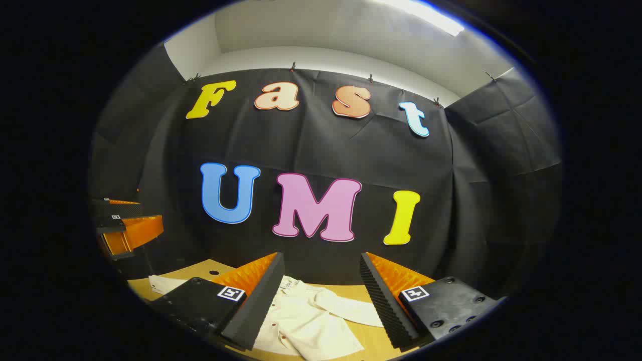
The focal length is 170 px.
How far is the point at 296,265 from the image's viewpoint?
0.66 metres

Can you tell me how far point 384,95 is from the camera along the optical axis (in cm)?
78.5

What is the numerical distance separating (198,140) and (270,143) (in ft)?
1.32

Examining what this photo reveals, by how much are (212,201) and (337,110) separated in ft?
2.58

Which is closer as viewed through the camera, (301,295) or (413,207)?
(301,295)

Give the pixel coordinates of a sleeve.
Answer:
(351, 310)

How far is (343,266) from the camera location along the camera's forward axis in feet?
2.17

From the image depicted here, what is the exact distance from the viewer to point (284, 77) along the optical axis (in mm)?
750

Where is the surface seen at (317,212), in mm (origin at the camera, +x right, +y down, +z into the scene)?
(-17, 130, 645)

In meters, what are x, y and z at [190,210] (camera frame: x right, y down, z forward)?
(-0.653, 0.144, 0.586)

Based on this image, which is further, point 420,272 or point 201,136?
point 420,272

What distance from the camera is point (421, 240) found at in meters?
0.69

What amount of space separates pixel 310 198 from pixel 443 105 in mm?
1368

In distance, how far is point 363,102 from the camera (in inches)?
29.70

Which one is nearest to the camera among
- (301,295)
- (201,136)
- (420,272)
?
(301,295)

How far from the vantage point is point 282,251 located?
0.65 m

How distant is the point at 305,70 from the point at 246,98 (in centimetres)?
43.4

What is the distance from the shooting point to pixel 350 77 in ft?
2.61
